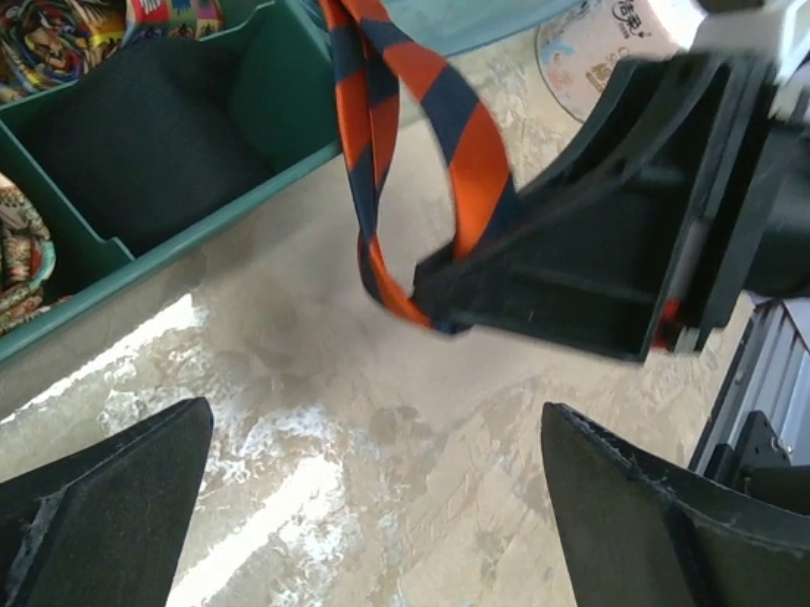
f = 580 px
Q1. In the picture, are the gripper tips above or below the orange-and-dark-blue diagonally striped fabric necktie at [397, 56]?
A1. The gripper tips appear below the orange-and-dark-blue diagonally striped fabric necktie at [397, 56] in the picture.

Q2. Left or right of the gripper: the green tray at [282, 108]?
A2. From what I can see, left.

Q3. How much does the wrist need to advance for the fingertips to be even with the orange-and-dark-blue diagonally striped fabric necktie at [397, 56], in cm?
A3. Around 8.8 centimeters to go.

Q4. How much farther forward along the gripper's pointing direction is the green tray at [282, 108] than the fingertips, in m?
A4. 0.137 meters from the fingertips.

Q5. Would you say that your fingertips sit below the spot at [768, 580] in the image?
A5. No.

